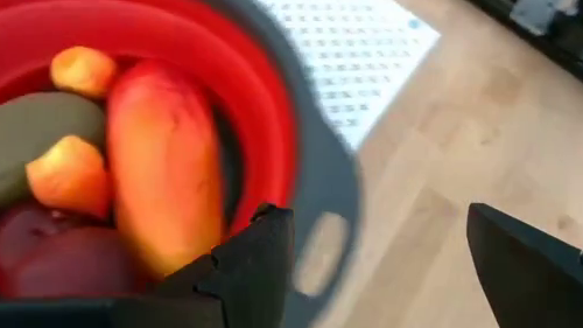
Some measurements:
1. From the camera's viewpoint, on which side of the dark red ball at pixel <35, 256> is the elongated red-orange fruit at pixel <164, 165> not located: right or left?
Left.
2. Which object has less sideways clearance from the picture's right border, the dark red ball at pixel <35, 256> or the elongated red-orange fruit at pixel <164, 165>?
The elongated red-orange fruit.
